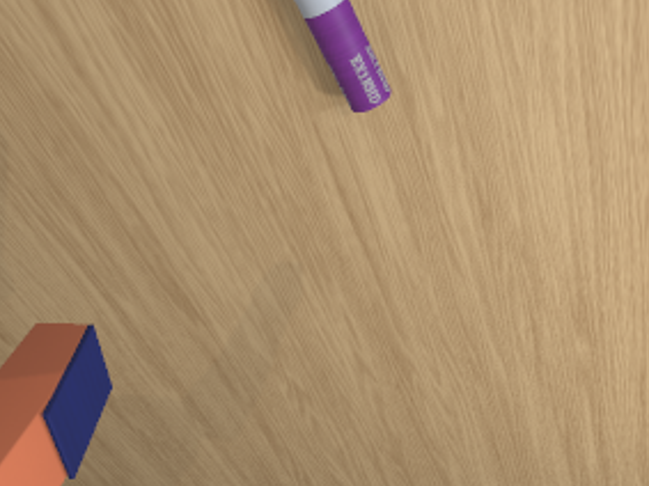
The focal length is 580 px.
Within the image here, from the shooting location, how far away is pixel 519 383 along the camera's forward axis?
410mm

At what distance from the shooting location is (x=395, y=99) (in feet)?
0.923

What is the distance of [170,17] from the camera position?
260 mm

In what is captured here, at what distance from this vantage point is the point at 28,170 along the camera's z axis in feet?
1.030

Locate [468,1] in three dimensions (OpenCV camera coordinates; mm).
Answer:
(65, -108, 251)

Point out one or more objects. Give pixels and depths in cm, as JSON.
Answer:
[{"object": "battery", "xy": [335, 30], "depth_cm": 24.1}]

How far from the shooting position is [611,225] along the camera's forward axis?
32.4 centimetres

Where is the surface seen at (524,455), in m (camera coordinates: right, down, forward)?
(0.157, 0.165, 0.462)

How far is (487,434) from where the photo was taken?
44.7cm

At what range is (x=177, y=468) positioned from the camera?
487 millimetres

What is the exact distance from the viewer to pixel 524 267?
0.345 m
